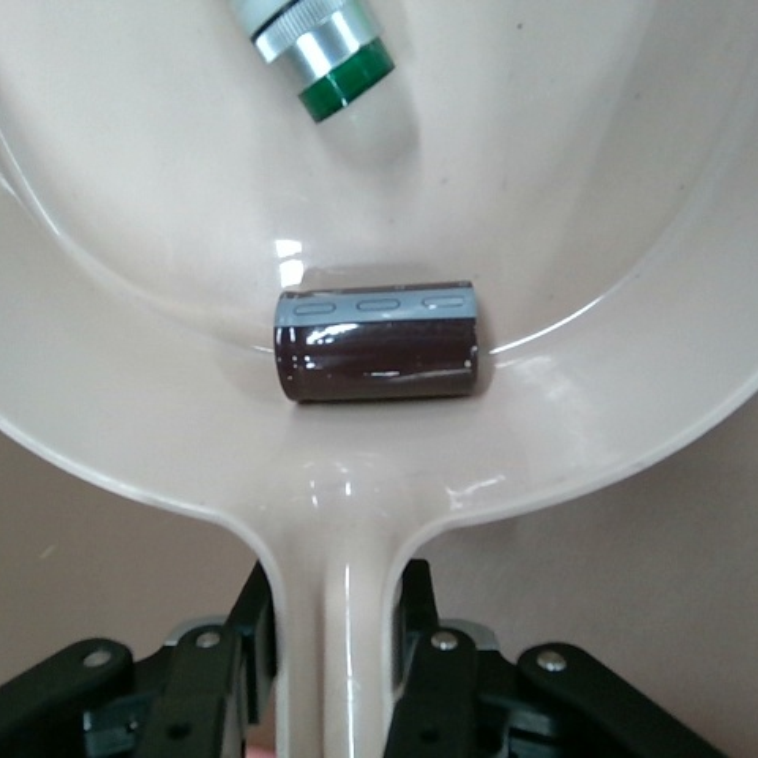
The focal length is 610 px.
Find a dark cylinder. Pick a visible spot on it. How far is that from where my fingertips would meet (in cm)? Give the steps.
Where the fingertips would meet: pixel (340, 617), depth ≈ 16.4 cm
Dark cylinder: pixel (382, 343), depth ≈ 16.5 cm
Forward = object depth - fingertip depth = 16.5 - 16.4 = 0.1 cm
Right of the fingertips ≈ 1.1 cm
Down from the fingertips ≈ -7.4 cm
Straight-line distance = sqrt(forward^2 + right^2 + down^2) = sqrt(0.1^2 + 1.1^2 + (-7.4)^2) = 7.5 cm
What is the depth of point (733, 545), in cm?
25.5
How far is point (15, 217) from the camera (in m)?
0.160
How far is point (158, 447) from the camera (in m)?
0.141
